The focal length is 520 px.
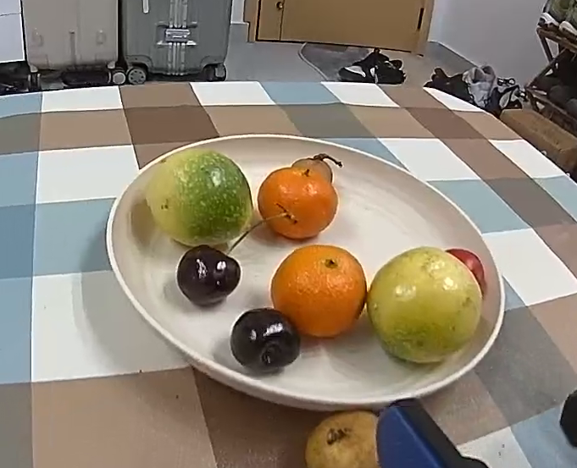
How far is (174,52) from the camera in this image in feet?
5.23

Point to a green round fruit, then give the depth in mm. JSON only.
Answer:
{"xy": [200, 195], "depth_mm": 239}

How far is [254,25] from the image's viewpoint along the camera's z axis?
2.19 metres

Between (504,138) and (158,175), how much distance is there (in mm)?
390

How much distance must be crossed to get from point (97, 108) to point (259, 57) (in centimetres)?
174.5

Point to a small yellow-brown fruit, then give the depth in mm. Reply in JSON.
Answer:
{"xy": [342, 449], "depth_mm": 167}

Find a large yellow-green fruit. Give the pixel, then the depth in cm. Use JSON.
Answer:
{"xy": [424, 305], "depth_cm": 20.4}

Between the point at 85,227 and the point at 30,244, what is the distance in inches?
1.29

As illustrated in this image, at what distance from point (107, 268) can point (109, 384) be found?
7.3 cm

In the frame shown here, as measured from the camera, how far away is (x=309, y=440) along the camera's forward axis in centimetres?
17.7

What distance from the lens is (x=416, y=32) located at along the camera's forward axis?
2.49 m

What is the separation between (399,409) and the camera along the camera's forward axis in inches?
4.14

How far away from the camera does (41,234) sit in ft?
0.84

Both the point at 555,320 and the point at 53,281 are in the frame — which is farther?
the point at 555,320

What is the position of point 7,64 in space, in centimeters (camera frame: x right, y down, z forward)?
(-88.4, -56.7, 145.0)

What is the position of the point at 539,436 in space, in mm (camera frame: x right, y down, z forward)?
(124, 91, 213)

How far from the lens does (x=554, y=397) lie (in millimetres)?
235

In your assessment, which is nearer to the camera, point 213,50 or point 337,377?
point 337,377

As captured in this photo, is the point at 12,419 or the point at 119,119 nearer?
the point at 12,419

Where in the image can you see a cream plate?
[147,301]

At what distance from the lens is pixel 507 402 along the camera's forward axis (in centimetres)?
22.7
